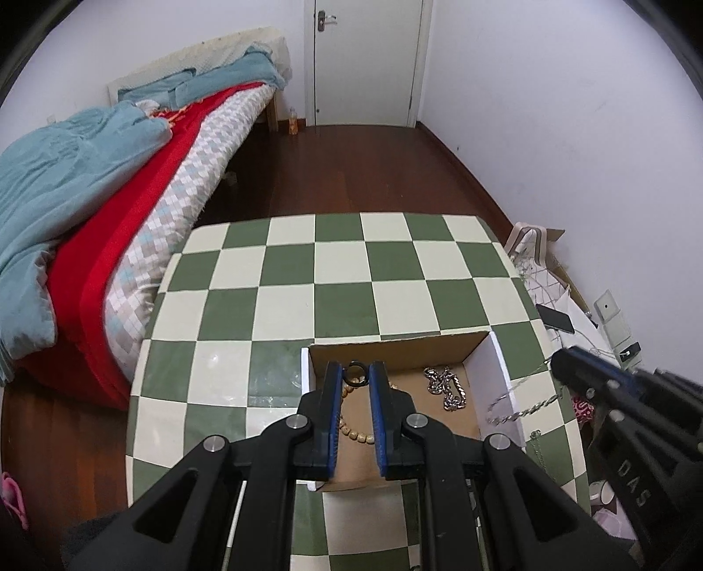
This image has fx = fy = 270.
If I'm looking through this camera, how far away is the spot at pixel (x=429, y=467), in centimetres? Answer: 5.6
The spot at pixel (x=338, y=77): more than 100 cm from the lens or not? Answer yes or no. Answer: Yes
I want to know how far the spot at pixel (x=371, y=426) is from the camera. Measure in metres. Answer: 0.251
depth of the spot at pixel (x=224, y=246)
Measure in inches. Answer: 15.5
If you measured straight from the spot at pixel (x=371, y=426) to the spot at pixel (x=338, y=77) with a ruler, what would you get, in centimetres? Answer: 229.1
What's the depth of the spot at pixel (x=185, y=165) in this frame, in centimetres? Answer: 54.5
